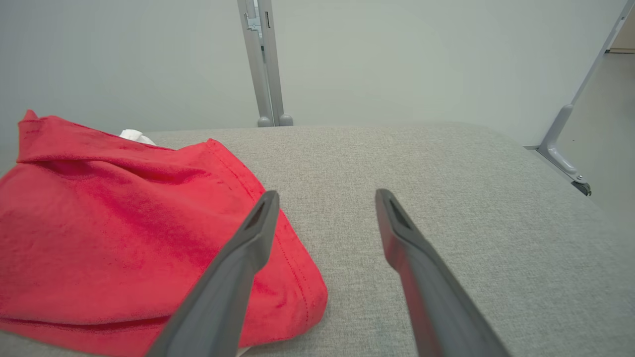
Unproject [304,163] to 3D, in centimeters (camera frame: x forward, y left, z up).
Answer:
(30.7, 1.5, 1.7)

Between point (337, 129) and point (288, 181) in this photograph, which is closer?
point (288, 181)

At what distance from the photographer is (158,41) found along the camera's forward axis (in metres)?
0.569

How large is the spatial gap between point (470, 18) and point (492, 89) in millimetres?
202

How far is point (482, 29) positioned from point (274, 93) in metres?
0.532

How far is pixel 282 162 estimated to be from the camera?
309 millimetres

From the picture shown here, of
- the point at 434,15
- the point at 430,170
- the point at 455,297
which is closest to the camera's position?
the point at 455,297

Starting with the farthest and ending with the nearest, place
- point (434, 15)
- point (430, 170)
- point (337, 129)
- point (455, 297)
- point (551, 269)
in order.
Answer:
point (434, 15) → point (337, 129) → point (430, 170) → point (551, 269) → point (455, 297)

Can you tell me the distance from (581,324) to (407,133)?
28.5 cm

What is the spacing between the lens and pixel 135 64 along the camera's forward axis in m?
0.593

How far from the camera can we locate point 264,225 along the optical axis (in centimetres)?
8.8

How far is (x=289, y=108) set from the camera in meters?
0.705

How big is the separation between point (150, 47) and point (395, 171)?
649mm

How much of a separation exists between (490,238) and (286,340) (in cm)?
19.8

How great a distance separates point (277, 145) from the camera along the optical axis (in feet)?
1.141

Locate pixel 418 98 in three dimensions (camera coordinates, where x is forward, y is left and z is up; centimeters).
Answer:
(67.1, -28.0, 21.8)

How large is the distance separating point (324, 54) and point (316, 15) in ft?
0.284

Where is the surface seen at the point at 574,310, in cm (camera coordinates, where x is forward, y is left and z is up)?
(17.3, -19.5, -10.1)

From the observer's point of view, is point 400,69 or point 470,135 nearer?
point 470,135

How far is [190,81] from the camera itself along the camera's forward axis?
62.9 cm

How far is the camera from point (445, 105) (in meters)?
0.676

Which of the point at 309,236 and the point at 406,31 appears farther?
the point at 406,31

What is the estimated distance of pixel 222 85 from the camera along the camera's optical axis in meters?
0.643
